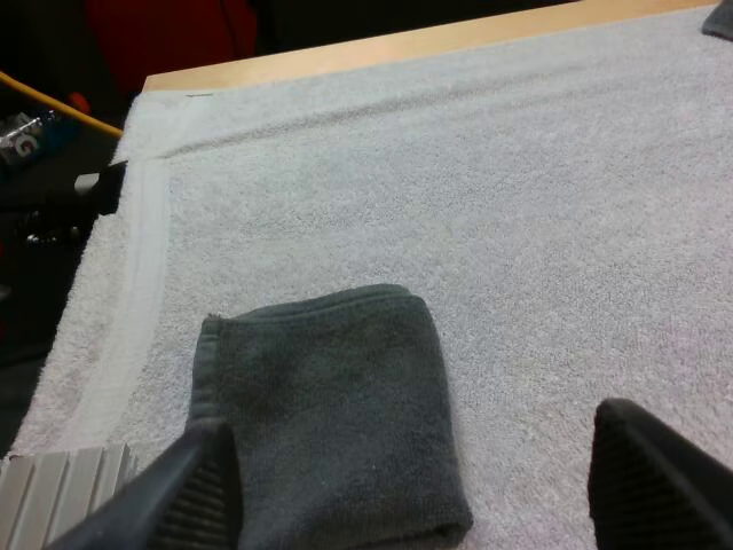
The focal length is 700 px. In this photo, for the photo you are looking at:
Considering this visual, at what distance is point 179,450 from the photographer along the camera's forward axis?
0.090 m

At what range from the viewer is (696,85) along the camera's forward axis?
0.542 metres

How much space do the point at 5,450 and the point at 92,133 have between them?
58.6 cm

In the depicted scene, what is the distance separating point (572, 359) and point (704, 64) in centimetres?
31.7

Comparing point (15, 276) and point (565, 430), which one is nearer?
point (565, 430)

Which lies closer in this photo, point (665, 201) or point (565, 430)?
point (565, 430)

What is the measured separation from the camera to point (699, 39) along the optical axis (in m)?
0.586

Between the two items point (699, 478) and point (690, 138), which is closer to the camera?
point (699, 478)

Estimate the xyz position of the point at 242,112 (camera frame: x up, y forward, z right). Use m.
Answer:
(0.155, 0.621, -0.123)

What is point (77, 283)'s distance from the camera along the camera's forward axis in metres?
0.496

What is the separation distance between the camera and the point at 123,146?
2.028 feet

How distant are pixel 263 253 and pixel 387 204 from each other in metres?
0.095

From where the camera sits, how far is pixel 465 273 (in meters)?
0.445

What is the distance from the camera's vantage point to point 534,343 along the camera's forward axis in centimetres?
39.8

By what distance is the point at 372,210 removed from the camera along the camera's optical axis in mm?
502

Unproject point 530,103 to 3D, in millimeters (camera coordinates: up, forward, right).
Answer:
(147, 561, 120)

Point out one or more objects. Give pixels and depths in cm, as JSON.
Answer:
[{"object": "folded towel", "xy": [326, 411], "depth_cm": 36.2}]

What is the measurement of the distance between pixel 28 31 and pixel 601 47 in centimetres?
83.2
